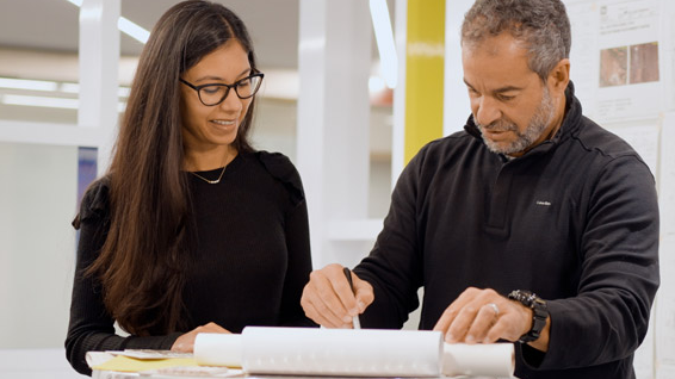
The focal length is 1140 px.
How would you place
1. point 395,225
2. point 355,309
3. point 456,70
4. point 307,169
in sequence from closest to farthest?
point 355,309, point 395,225, point 456,70, point 307,169

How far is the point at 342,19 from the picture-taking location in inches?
165

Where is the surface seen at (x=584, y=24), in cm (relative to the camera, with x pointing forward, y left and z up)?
(302, -66, 44)

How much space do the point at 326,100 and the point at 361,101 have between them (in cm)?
16

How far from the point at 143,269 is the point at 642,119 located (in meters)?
1.43

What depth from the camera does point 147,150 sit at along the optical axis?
2084 mm

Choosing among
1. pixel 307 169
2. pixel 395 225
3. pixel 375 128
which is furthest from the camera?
pixel 375 128

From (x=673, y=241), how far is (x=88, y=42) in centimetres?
210

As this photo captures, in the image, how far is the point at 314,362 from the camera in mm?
1386

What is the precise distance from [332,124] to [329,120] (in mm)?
17

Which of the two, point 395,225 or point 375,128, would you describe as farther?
point 375,128

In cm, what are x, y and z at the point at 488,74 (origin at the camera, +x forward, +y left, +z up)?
(184, -24, 19)

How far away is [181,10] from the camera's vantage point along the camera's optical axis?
2166 mm

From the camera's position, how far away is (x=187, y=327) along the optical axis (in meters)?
2.00

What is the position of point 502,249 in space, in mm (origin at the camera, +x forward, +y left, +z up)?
(1848, -269, -98)

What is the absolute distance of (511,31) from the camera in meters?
1.83

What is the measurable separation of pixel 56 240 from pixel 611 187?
710 centimetres

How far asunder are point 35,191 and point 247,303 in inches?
276

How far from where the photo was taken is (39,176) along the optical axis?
29.9ft

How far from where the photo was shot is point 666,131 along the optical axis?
2776mm

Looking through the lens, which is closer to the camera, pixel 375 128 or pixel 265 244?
pixel 265 244

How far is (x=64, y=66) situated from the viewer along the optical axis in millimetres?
9088

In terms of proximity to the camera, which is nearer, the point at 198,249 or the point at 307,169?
the point at 198,249
